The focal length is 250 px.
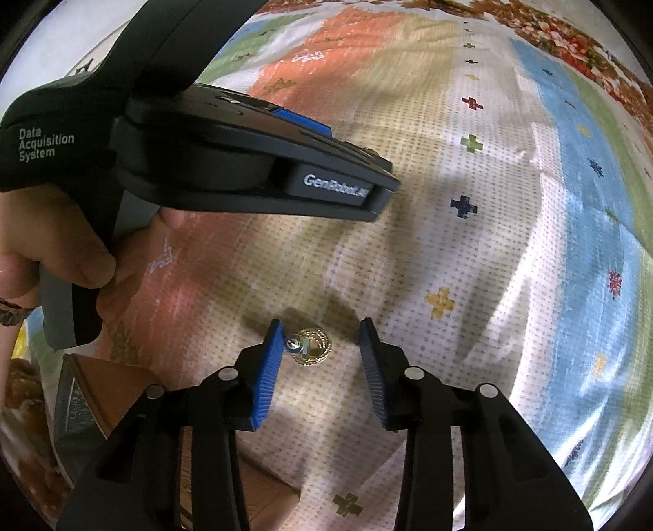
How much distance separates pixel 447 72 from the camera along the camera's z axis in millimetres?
173

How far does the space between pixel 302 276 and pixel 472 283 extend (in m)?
0.09

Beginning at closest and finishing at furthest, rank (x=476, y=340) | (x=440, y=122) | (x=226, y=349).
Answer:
(x=476, y=340) → (x=226, y=349) → (x=440, y=122)

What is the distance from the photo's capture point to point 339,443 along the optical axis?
10.1cm

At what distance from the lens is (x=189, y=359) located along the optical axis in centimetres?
13.1

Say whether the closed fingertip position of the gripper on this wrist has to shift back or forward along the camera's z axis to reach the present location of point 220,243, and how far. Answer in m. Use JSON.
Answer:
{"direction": "forward", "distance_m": 0.023}

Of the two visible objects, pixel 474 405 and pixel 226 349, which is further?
pixel 226 349

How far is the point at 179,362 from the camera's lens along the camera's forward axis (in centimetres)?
13.2

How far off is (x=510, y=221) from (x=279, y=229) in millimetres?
140

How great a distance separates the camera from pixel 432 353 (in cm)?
10.8

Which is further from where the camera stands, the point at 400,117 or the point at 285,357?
the point at 400,117

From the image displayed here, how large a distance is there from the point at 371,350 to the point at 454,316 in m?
0.05

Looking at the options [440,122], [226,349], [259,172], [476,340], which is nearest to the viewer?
[259,172]

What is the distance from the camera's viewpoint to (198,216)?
0.17 metres

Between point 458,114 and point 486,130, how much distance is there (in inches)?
1.01

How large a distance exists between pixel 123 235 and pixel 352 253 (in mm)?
111

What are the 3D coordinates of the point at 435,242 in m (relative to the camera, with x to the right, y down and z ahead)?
(0.059, -0.014, 0.125)

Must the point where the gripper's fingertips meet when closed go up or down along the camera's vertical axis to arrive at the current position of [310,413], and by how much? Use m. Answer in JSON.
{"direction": "down", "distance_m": 0.036}

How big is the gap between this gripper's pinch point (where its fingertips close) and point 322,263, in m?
0.04

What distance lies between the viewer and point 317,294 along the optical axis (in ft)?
0.43

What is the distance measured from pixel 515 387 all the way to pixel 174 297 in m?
0.21

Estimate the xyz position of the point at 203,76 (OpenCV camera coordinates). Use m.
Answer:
(-0.191, -0.300, 0.274)

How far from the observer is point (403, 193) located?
5.45 inches

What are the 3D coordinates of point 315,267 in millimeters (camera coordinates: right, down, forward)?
(-5, 0, 135)

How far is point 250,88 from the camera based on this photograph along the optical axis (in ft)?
0.73

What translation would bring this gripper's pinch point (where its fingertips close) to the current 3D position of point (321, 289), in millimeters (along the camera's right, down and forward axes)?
(-3, -25, 1)

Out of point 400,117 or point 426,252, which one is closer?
point 426,252
